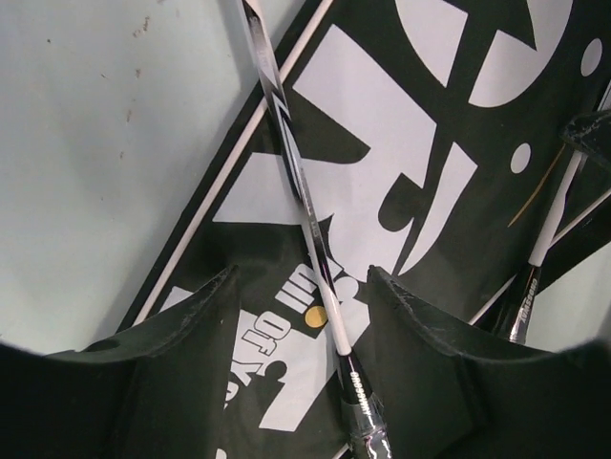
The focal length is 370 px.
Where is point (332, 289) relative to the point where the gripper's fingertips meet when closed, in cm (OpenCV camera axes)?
(1.4, 1.0, 2.4)

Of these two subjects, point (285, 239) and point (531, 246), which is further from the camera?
point (531, 246)

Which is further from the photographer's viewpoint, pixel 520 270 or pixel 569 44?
pixel 520 270

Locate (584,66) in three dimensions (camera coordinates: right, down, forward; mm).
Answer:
(148, -87, 194)

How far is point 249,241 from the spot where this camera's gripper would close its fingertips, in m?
0.03

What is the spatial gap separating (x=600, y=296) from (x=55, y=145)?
36.5 cm

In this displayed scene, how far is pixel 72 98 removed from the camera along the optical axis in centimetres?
12.5

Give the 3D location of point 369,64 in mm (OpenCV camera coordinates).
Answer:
(25, -67, 149)

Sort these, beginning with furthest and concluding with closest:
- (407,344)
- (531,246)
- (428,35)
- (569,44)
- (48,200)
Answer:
1. (531,246)
2. (569,44)
3. (428,35)
4. (48,200)
5. (407,344)

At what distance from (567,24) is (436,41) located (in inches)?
3.16

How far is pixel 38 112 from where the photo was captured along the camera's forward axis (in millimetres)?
122

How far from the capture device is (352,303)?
0.605 ft

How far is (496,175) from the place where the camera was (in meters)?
0.20

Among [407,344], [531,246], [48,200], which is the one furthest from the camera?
[531,246]

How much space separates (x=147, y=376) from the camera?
0.06 metres

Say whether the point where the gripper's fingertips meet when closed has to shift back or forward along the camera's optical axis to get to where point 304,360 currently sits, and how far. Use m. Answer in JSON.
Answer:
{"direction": "forward", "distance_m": 0.036}

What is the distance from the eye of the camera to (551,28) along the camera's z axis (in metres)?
0.18

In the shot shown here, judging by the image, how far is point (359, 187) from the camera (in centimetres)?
16.5

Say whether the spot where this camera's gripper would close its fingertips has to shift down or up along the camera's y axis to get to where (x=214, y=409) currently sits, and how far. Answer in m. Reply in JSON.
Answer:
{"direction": "down", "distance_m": 0.035}

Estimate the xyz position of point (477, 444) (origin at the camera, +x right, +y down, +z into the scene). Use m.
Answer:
(0.028, 0.036, 0.060)

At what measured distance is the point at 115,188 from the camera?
0.14m

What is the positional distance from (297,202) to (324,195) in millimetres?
12

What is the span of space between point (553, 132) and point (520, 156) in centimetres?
2.5

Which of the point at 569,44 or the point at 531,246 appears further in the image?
the point at 531,246

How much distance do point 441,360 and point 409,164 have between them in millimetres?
118

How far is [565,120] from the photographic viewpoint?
202 millimetres

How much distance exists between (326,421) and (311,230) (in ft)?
0.39
